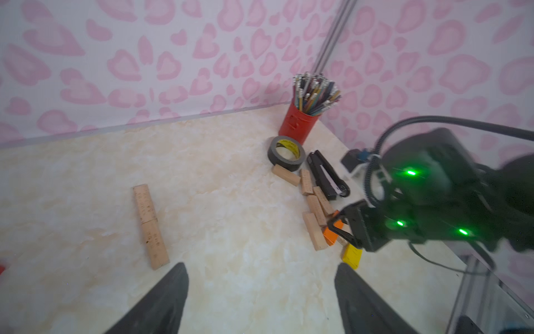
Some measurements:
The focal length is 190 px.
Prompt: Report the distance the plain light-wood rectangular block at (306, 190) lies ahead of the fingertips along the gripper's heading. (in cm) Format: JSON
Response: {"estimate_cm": 33.4}

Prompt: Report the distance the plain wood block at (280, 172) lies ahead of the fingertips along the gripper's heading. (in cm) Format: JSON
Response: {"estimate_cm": 36.8}

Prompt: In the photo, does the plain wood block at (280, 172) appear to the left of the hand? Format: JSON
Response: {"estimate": false}

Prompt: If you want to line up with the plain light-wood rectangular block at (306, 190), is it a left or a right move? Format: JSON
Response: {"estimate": "right"}

